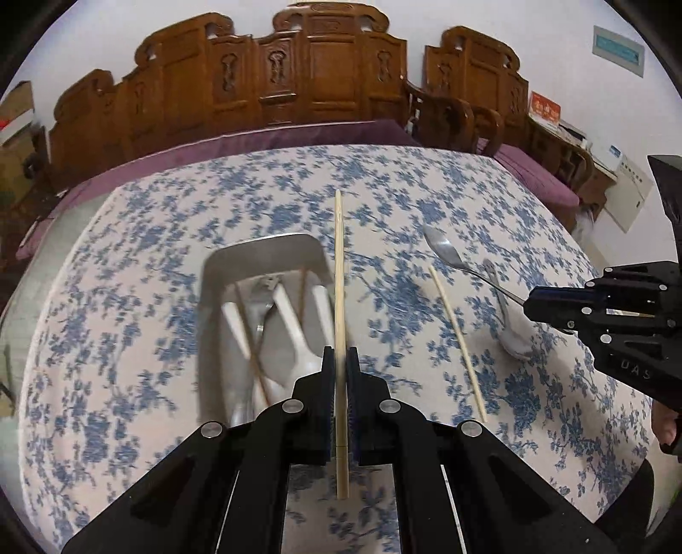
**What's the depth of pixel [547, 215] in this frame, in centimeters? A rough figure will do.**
~44 cm

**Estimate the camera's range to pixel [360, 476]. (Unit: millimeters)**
~173 mm

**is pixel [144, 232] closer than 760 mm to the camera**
yes

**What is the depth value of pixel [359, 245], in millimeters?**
~335 mm

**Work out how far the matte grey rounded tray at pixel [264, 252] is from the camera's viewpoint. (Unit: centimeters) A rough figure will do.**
~27 cm

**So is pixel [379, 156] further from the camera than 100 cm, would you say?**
no

